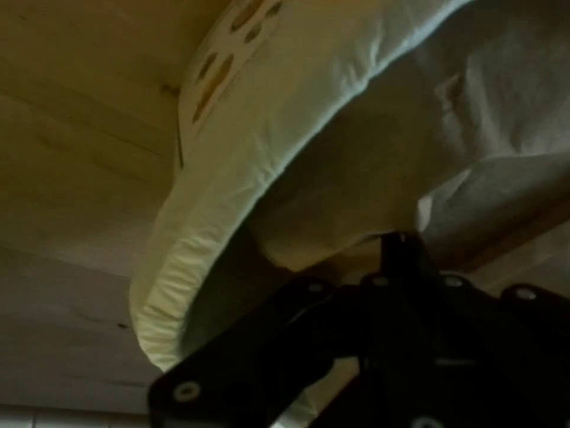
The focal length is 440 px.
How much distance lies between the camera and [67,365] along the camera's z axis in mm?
438

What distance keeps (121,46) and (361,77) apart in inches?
8.95

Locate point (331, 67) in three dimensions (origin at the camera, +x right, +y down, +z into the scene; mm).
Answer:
(13, -39, 117)

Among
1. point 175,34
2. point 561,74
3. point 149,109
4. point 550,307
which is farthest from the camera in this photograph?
point 149,109

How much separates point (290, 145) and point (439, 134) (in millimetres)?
58

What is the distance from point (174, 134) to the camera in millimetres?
335

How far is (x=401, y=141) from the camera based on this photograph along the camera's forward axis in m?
0.150

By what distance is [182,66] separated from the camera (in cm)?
30.8

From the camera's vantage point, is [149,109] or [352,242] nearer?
[352,242]

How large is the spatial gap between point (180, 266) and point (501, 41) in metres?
0.130

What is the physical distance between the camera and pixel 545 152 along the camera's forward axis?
15.2 centimetres

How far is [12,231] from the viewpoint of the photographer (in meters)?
0.344

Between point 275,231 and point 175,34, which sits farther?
point 175,34

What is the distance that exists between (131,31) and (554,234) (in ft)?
0.885

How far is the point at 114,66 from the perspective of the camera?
0.297 meters

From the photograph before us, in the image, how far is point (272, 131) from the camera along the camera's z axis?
0.123 metres

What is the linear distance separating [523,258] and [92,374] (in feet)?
1.418

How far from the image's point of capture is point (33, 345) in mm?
412

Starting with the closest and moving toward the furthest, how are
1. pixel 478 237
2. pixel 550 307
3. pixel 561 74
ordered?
pixel 550 307 < pixel 561 74 < pixel 478 237

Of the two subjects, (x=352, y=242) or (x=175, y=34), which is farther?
(x=175, y=34)

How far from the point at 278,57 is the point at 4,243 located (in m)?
0.309

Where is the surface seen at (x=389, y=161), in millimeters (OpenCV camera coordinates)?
(37, -18, 151)

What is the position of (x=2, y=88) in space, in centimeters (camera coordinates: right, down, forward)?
(-17.7, -7.9, 28.7)
